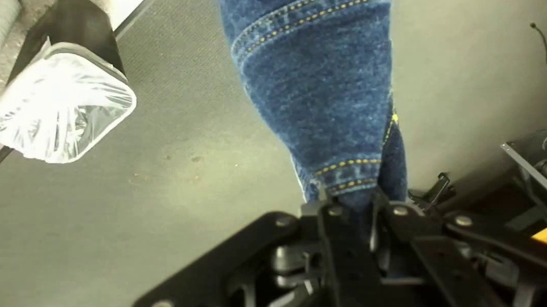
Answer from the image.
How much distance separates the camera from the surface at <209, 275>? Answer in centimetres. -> Its depth is about 9.7 cm.
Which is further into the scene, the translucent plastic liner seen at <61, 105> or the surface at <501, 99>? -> I think the surface at <501, 99>.
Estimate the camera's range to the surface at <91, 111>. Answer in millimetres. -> The surface at <91, 111> sits about 1239 mm away.
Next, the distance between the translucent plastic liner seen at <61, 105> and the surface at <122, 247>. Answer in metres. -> Around 1.644 m, point to point.
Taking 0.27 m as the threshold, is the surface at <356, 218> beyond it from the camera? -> Nope
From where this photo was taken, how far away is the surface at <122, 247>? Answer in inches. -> About 101.6 in from the camera.
